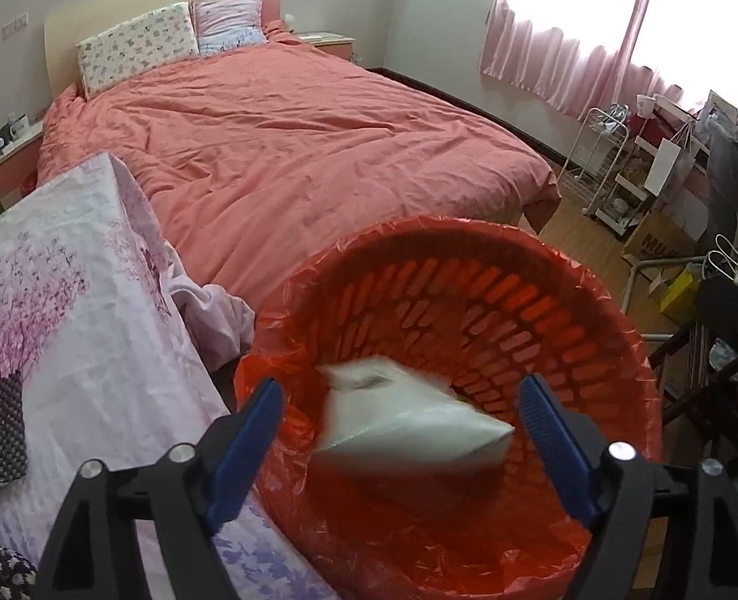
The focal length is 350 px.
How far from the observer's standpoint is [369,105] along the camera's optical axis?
39.96 inches

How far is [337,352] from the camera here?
29.6 cm

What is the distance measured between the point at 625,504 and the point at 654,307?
67.80 inches

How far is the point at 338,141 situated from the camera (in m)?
0.828

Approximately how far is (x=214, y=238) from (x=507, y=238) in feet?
1.583

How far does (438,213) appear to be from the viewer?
705 millimetres

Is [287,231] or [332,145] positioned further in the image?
[332,145]

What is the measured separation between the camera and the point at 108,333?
16.8 cm

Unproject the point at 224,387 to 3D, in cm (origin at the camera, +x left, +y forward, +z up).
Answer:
(19.3, 43.2, -11.5)

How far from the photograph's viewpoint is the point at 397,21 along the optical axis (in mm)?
2221

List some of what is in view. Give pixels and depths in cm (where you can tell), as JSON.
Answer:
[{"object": "blurred white wrapper", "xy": [405, 417]}, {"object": "red-lined basket", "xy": [623, 330], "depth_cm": 21.5}]

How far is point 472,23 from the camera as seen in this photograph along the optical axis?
1.832 meters

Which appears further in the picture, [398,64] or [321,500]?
[398,64]

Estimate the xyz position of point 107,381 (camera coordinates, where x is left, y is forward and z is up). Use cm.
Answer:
(14.4, 15.0, -4.5)

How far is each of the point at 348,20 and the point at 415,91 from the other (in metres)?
1.632

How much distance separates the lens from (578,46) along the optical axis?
1374 millimetres

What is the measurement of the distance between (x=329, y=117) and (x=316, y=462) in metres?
0.985

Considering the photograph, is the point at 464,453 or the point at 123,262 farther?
the point at 123,262
